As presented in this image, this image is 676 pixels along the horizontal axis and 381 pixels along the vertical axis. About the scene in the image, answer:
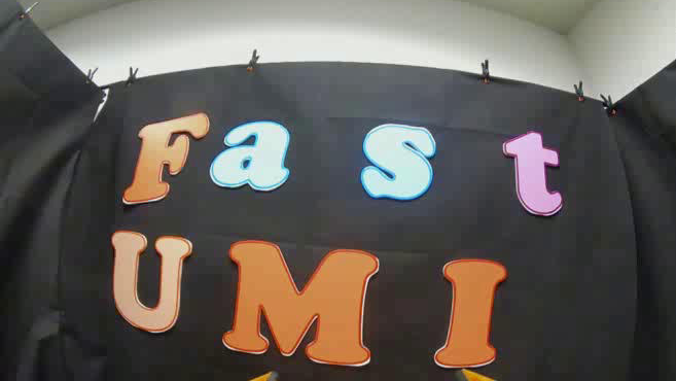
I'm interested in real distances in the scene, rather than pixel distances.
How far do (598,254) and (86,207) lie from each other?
164.4 centimetres

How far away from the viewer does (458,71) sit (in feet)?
3.457

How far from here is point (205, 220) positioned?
0.863 metres

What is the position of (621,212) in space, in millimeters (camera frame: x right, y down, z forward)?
(857, 39, 763)

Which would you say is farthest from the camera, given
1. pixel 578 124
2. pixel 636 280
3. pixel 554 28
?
pixel 554 28

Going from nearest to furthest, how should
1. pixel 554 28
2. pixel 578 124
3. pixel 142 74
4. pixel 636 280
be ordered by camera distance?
1. pixel 636 280
2. pixel 578 124
3. pixel 142 74
4. pixel 554 28

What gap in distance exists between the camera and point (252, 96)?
107.7cm

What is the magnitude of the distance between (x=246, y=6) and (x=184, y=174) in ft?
4.126

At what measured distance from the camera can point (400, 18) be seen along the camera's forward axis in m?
1.488

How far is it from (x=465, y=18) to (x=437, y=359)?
1.817 meters

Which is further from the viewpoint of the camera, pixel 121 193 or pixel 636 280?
pixel 121 193

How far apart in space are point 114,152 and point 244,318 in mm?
876

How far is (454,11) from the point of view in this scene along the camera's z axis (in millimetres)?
1541

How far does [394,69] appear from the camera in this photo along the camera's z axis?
3.519 ft

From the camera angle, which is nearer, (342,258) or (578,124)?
(342,258)

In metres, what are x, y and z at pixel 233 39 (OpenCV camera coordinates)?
(-0.509, -0.836, 1.413)

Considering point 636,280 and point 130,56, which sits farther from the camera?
point 130,56

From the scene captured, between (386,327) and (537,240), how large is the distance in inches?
18.43

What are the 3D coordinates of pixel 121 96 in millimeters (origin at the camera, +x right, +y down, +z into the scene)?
(-953, -512, 1219)

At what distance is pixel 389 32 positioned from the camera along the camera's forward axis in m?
1.430

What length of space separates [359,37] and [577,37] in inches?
52.41

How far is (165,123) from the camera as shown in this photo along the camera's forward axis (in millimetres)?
1076

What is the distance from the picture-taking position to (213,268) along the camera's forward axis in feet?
2.612
